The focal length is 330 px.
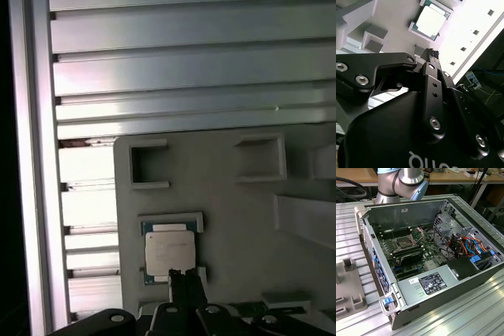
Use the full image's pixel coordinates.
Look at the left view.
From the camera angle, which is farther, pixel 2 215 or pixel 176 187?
pixel 2 215

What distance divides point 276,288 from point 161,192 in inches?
5.32

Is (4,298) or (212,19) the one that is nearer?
(212,19)

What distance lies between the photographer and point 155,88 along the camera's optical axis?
30.3cm

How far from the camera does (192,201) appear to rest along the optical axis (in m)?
0.294

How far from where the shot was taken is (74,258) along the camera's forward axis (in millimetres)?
298

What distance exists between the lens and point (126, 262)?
0.290 meters

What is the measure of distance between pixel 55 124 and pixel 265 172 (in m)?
0.196

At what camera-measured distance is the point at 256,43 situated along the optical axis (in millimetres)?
307

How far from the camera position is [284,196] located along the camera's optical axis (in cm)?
27.7

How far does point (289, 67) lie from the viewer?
306 mm

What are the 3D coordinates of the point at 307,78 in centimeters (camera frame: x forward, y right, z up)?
(30.6, 13.0, 8.3)

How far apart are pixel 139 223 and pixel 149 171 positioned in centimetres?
4.8

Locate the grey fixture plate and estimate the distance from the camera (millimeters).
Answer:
[234, 219], 295 millimeters

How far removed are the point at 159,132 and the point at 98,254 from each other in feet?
0.410

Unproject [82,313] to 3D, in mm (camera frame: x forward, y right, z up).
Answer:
(297, -79, -134)

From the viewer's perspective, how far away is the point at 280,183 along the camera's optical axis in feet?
0.974

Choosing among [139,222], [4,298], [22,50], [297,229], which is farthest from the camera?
[4,298]
